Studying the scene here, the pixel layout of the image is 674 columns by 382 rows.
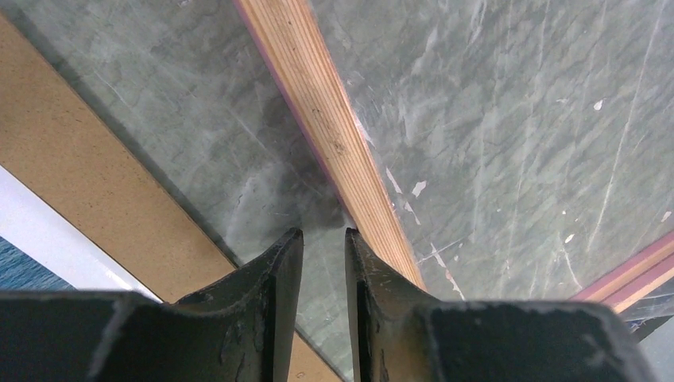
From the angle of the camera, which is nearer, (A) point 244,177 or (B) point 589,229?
(A) point 244,177

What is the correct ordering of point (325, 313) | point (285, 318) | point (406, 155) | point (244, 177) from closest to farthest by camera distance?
point (285, 318) → point (244, 177) → point (406, 155) → point (325, 313)

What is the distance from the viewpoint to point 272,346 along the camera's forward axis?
0.086 m

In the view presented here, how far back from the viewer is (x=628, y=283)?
27.3 centimetres

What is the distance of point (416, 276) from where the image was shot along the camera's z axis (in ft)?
0.632

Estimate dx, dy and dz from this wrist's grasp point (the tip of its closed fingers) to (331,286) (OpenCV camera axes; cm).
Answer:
(0.3, 3.0, 2.5)

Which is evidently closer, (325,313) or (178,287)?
(178,287)

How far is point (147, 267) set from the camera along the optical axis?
12.9 cm

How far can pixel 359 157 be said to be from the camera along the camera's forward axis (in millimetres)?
142

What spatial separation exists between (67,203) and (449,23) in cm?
14.9

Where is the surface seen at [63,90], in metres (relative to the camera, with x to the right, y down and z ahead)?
(-0.077, -0.029, 0.097)

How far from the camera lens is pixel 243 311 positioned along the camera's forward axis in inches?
2.49

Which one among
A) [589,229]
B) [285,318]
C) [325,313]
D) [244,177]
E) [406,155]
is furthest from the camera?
[589,229]

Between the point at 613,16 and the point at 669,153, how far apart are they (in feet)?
0.431

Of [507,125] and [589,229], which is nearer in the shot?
[507,125]

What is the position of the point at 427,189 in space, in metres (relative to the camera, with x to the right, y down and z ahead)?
(0.044, -0.002, 0.167)

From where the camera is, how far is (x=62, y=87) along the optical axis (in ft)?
0.316

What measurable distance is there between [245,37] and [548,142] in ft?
0.529

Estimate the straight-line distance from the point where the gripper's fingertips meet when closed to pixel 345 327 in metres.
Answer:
0.073

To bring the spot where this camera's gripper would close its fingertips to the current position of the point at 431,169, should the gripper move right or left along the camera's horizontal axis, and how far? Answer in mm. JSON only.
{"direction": "right", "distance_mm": 51}

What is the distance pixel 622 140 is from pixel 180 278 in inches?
9.97

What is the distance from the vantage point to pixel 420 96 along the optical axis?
0.142m

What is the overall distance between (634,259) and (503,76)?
234mm

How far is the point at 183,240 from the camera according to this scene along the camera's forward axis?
0.130 metres

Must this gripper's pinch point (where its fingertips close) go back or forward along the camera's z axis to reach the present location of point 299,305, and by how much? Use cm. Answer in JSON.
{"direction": "forward", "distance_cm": 2.3}

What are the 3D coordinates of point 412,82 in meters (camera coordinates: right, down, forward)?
(0.031, -0.044, 0.137)

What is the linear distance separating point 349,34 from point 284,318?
0.321 feet
